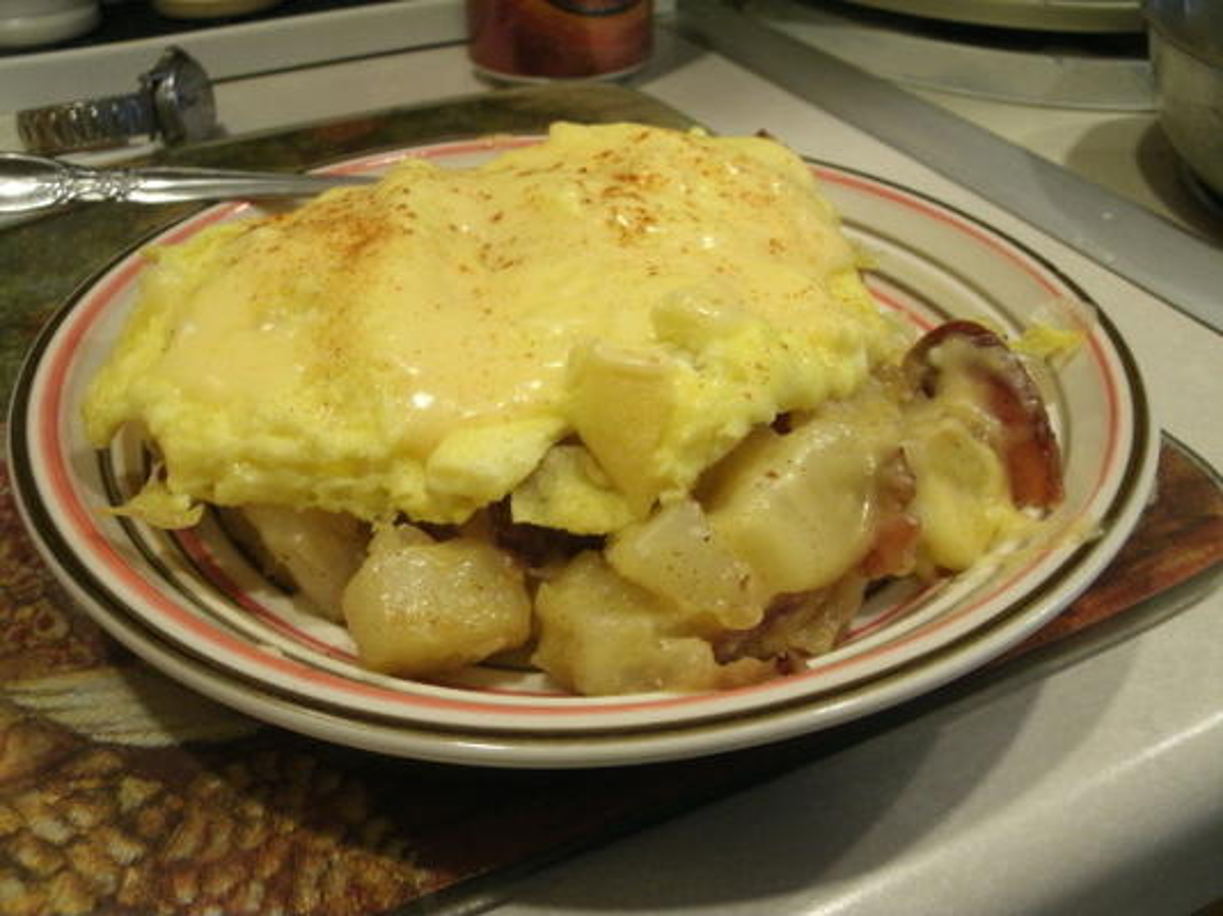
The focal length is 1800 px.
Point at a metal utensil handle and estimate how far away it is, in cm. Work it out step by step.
Position in the image: (209, 184)
Opposite edges: (88, 188), (372, 179)
Apparent size = sqrt((372 - 88)^2 + (188 - 179)^2) = 284 px
Real size: about 8.5 cm
Depth = focal length * real size / apparent size = 1800 * 8.5 / 284 = 53.9 cm
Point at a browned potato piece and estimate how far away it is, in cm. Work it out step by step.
Position in the image: (621, 637)
Opposite edges: (537, 605), (761, 678)
Apparent size = sqrt((761 - 537)^2 + (678 - 605)^2) = 236 px
Real size: about 4.8 cm
Depth = focal length * real size / apparent size = 1800 * 4.8 / 236 = 36.6 cm
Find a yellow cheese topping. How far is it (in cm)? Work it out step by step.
Position in the image: (498, 330)
Opposite edges: (85, 406), (855, 269)
Apparent size = sqrt((855 - 85)^2 + (406 - 269)^2) = 782 px
Real size: about 17.1 cm
Depth = focal length * real size / apparent size = 1800 * 17.1 / 782 = 39.4 cm
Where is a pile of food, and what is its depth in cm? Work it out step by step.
Position in the image: (573, 413)
Opposite edges: (99, 372), (1054, 454)
Apparent size = sqrt((1054 - 99)^2 + (454 - 372)^2) = 959 px
Real size: about 20.5 cm
Depth = focal length * real size / apparent size = 1800 * 20.5 / 959 = 38.5 cm
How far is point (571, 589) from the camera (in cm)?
37.3
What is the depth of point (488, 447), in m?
0.370
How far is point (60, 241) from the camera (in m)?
0.586
